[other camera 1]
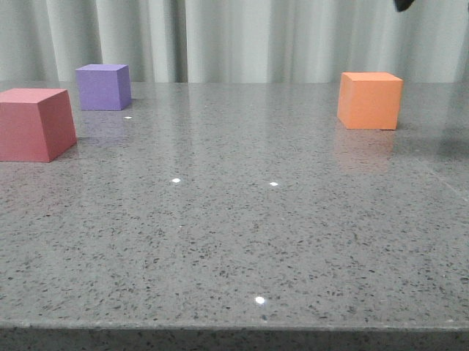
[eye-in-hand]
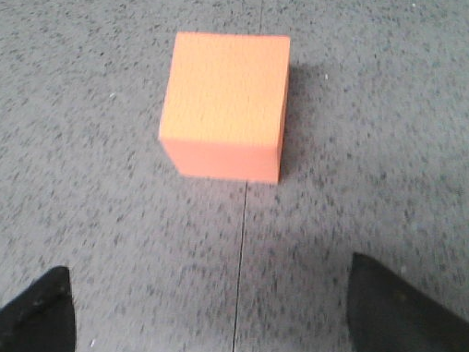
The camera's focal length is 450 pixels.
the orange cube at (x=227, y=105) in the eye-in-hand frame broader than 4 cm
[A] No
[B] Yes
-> B
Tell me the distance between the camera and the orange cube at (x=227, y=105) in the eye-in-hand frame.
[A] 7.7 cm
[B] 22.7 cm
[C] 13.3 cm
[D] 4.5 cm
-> B
